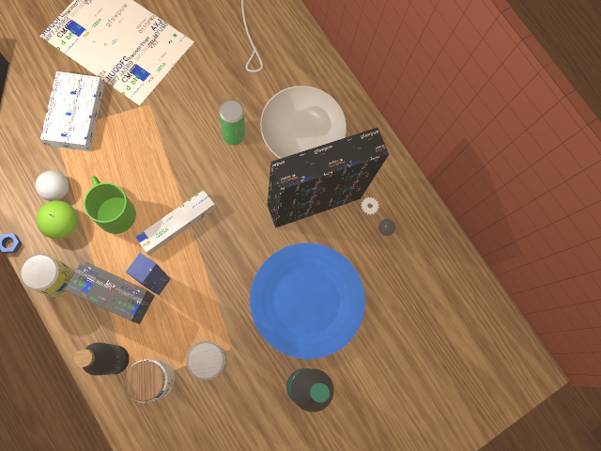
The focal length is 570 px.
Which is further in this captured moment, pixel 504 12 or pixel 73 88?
pixel 73 88

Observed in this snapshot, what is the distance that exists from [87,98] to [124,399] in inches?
26.21

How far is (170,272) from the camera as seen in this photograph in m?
1.250

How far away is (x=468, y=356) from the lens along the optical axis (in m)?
1.259

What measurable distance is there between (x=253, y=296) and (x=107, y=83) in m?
0.611

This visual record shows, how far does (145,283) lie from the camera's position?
1.069 meters

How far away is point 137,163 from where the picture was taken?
1.303m

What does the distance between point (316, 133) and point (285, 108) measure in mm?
96

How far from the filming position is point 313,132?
1352 mm

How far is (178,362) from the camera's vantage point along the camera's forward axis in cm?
120.7

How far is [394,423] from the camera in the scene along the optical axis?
1.213 meters

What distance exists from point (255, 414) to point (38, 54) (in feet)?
3.167

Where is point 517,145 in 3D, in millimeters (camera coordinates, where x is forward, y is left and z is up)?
(975, -371, 137)

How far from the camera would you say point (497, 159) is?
41.41 inches

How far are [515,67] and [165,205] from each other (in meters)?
0.778

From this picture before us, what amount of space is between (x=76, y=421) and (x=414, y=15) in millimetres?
1593

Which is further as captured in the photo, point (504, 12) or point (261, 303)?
point (261, 303)

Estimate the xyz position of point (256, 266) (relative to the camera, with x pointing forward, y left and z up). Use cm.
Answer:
(126.9, 9.7, -9.1)

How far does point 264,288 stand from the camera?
4.089 feet

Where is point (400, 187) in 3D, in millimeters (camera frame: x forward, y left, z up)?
(1341, -235, 89)
